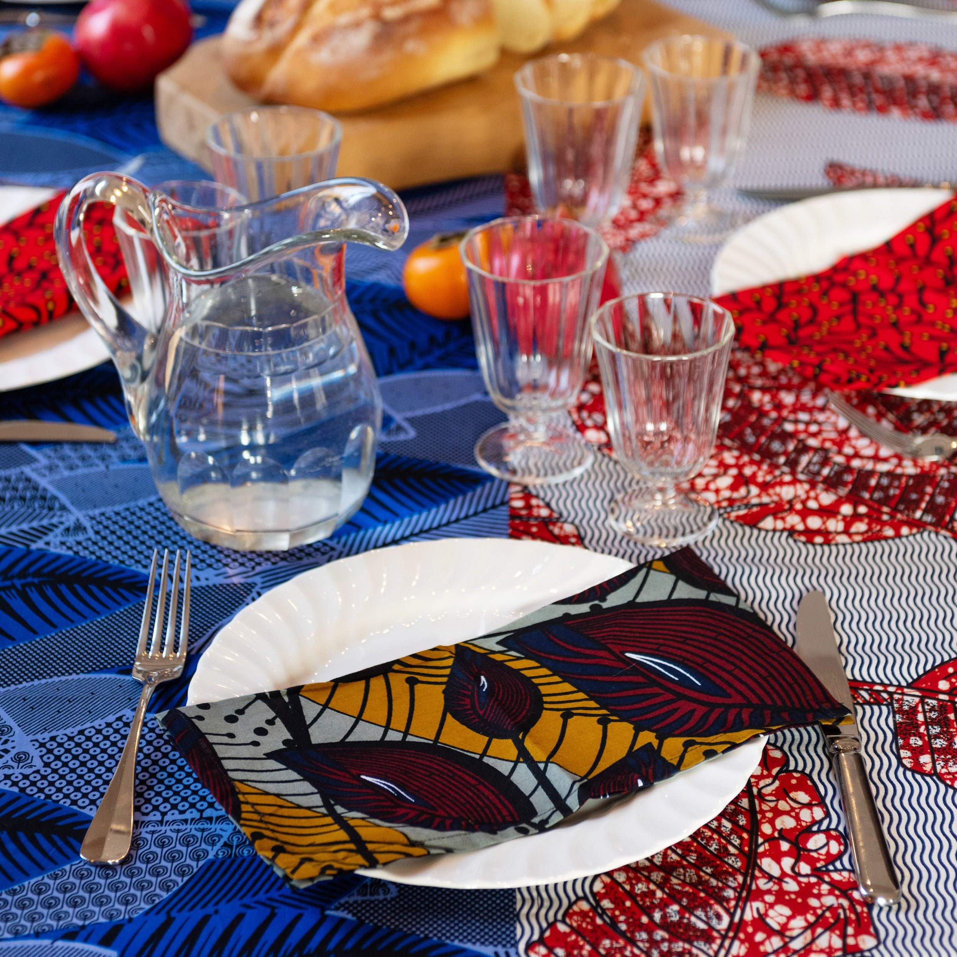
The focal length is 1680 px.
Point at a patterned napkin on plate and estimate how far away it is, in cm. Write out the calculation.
Position in the image: (502, 726)
Opposite edges: (215, 798), (789, 650)
Apparent size = sqrt((789 - 215)**2 + (798 - 650)**2) = 593 px
Real size ~ 25.4 cm
Distance = focal length * real size / apparent size = 1680 * 25.4 / 593 = 72.0 cm
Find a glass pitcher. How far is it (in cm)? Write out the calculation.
Position in the image: (244, 354)
Opposite edges: (207, 208), (293, 546)
Apparent size = sqrt((293 - 207)**2 + (546 - 208)**2) = 349 px
Real size ~ 17.2 cm
Distance = focal length * real size / apparent size = 1680 * 17.2 / 349 = 82.8 cm
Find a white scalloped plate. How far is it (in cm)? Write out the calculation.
Position in the image: (431, 615)
Opposite edges: (288, 582), (699, 826)
Apparent size = sqrt((699 - 288)**2 + (826 - 582)**2) = 478 px
Real size ~ 22.5 cm
Distance = focal length * real size / apparent size = 1680 * 22.5 / 478 = 79.1 cm
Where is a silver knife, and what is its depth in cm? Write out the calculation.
Position in the image: (847, 755)
Opposite edges: (810, 592), (884, 902)
Apparent size = sqrt((884 - 810)**2 + (902 - 592)**2) = 319 px
Real size ~ 13.8 cm
Distance = focal length * real size / apparent size = 1680 * 13.8 / 319 = 72.7 cm
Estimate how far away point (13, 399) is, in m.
0.983
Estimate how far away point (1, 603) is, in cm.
83.8
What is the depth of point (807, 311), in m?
0.995
